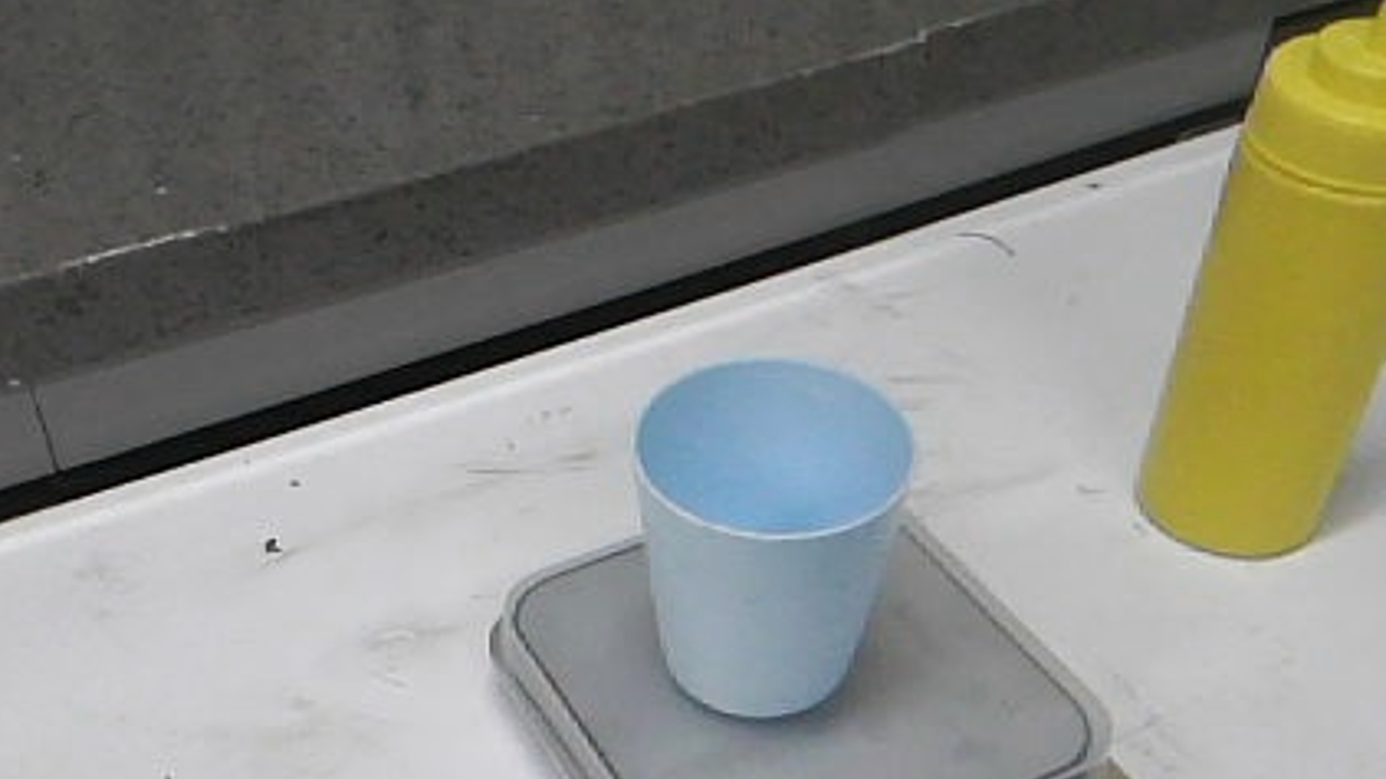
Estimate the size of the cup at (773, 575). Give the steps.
True size ≈ 9.9 cm
Edge pixels: (773, 359), (773, 714)
Size in the image = 714 − 359 = 355 px
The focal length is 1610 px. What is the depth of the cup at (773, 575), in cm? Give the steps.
Depth = focal length × true size / size in the image = 1610 × 9.9 / 355 = 44.9 cm
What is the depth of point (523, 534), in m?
0.580
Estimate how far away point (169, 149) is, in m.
0.586
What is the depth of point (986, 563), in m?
0.565
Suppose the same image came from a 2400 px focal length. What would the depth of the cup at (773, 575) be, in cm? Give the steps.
Depth = focal length × true size / size in the image = 2400 × 9.9 / 355 = 66.9 cm
